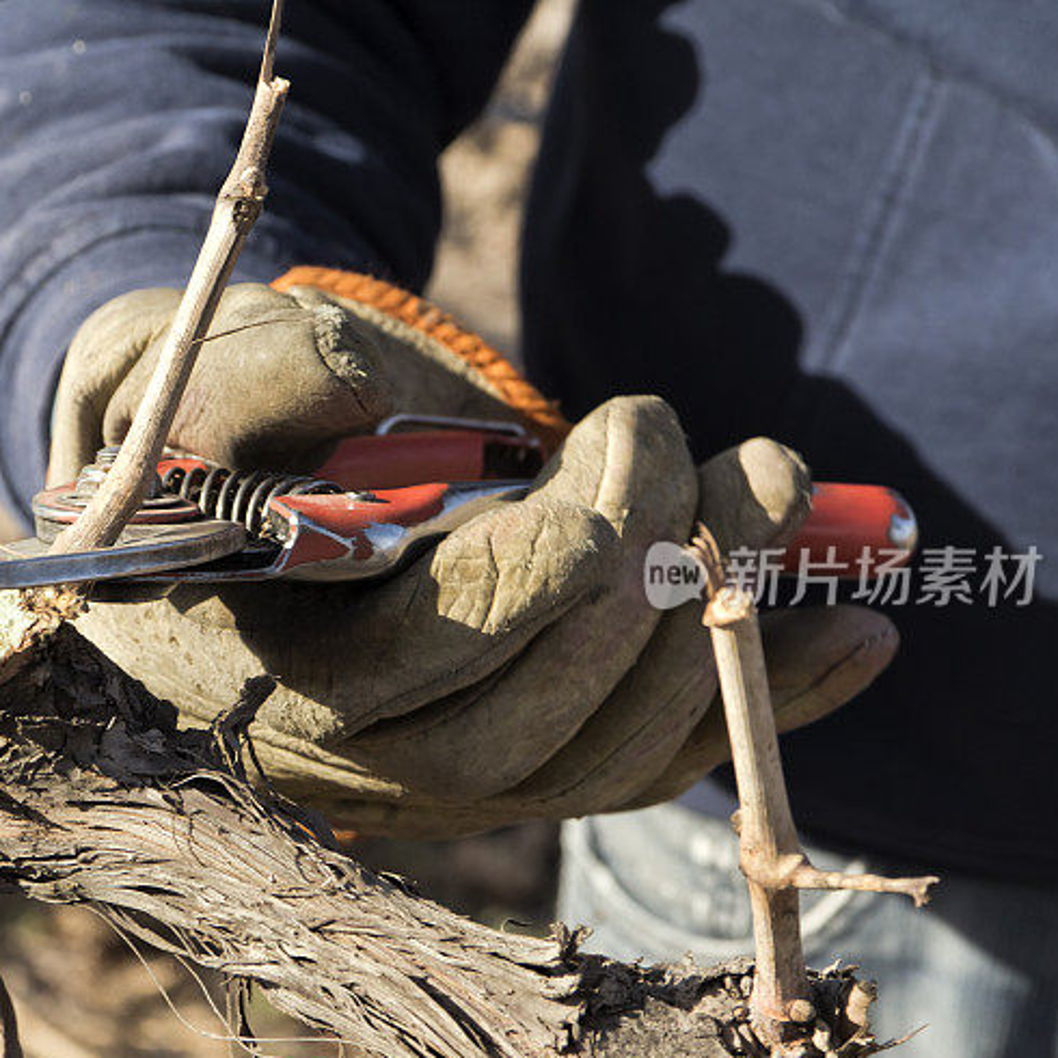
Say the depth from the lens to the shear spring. 38.8 cm.
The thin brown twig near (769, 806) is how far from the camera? 33.6 cm.
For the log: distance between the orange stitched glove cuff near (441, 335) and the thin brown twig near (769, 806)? 15.6 cm.
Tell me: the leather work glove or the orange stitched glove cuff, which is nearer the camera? The leather work glove.
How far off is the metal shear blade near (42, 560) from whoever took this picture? 34.4 cm.
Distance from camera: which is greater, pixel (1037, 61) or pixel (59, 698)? Pixel (1037, 61).
